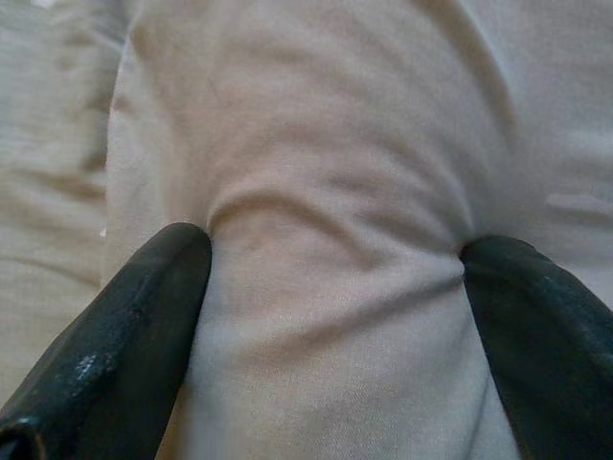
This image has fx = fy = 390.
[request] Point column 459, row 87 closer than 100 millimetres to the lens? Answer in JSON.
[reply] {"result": true}
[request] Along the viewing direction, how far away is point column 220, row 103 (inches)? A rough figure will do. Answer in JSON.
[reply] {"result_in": 4}
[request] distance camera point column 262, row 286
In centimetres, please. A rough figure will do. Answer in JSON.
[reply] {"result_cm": 8}
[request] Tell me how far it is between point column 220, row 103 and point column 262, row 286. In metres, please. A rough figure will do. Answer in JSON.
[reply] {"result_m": 0.05}
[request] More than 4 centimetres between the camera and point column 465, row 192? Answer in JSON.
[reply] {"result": true}
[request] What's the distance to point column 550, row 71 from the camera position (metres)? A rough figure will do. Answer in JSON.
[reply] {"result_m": 0.10}
